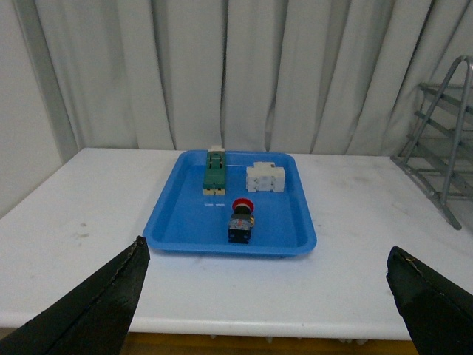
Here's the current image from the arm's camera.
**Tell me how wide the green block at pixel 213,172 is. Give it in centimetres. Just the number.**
4.3

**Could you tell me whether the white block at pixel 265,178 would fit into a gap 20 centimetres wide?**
yep

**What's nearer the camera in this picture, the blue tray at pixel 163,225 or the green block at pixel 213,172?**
blue tray

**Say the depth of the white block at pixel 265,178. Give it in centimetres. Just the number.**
59.8

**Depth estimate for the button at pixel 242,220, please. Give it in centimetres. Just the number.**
48.2

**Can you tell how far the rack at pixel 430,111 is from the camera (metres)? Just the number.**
0.619

